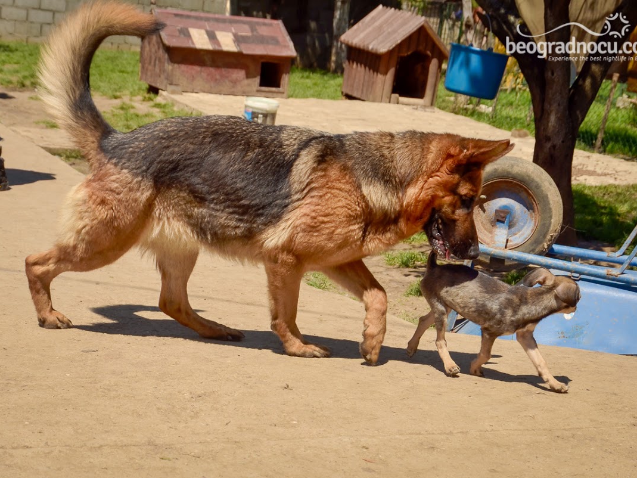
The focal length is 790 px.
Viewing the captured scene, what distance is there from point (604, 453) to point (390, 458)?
44.6 inches

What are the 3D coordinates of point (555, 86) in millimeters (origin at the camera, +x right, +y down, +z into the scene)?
(2544, -1633, 8475)

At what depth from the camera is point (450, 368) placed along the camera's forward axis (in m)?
4.94

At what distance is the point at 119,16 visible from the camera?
17.5ft

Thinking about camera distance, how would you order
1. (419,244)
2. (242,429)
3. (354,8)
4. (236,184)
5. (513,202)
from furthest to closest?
1. (354,8)
2. (419,244)
3. (513,202)
4. (236,184)
5. (242,429)

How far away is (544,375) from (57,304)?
3.39 m

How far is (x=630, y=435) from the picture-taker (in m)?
4.17

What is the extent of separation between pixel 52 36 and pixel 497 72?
770cm

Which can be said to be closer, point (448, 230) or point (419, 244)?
point (448, 230)

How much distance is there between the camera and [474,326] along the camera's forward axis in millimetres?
6879

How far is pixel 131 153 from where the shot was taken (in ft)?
16.2

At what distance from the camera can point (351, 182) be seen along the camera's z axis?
4.99m

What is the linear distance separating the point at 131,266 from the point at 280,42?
1196 cm

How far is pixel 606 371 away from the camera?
17.8 ft

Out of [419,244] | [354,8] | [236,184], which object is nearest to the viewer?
[236,184]

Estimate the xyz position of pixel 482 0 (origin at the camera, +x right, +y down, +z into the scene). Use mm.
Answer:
(1740, -2527, 8382)

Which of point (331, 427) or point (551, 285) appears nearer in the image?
point (331, 427)

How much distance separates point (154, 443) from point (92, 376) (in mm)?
901

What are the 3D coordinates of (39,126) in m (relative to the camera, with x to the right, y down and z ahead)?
(-4.69, -1.89, 13.20)

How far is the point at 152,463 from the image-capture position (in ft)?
10.8

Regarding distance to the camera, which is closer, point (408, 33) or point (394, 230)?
point (394, 230)

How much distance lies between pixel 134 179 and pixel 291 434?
200cm

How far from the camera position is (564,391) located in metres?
4.80
